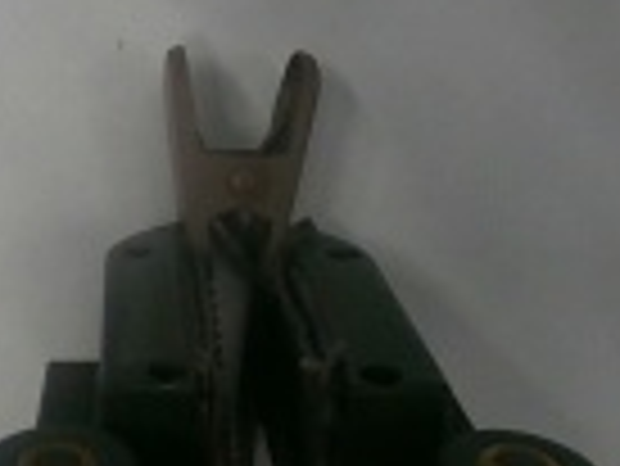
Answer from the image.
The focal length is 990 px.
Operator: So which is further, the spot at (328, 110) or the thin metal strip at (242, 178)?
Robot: spot at (328, 110)
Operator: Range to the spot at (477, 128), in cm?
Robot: 11.6
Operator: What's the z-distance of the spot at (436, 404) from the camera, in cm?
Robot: 7.6
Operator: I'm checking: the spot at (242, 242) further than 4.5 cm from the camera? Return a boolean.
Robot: true
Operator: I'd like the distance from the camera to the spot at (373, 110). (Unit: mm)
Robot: 113
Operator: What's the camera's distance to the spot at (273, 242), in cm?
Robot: 9.2
